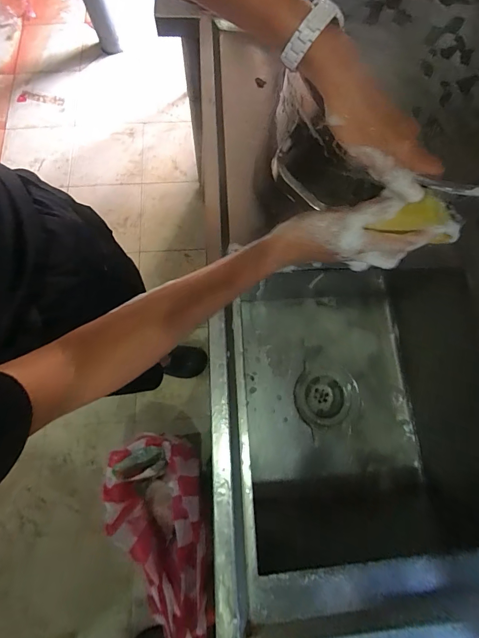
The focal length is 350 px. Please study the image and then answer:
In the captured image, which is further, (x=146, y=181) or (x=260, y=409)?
(x=146, y=181)

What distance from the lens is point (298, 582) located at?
1.672 feet

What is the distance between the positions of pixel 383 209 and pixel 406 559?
46.0 centimetres

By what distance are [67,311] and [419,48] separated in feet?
1.891

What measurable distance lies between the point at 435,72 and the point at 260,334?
22.19 inches

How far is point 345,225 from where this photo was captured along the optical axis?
297 mm

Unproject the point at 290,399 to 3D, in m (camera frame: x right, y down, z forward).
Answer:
(0.105, 0.150, 0.786)

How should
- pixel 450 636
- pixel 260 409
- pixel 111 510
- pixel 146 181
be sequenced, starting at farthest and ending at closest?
pixel 146 181 > pixel 111 510 > pixel 260 409 > pixel 450 636

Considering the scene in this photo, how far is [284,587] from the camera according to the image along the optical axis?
0.507 meters

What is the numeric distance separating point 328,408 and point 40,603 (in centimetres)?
105.4

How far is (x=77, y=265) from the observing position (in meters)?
0.416

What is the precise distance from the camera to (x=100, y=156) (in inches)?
54.88

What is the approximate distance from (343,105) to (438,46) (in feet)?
1.068

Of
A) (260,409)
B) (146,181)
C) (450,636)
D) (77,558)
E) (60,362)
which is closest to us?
(60,362)

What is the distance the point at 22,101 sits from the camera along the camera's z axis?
137.2 centimetres

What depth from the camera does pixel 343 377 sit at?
79.3cm

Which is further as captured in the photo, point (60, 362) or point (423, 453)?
point (423, 453)

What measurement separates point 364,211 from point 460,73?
1.075ft

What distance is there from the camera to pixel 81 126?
139.5 centimetres

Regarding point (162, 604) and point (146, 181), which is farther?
point (146, 181)

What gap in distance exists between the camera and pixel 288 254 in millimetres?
316

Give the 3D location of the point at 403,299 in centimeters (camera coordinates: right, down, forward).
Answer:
(37.0, -5.8, 80.3)

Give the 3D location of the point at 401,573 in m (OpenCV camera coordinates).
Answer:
(0.203, 0.301, 0.521)
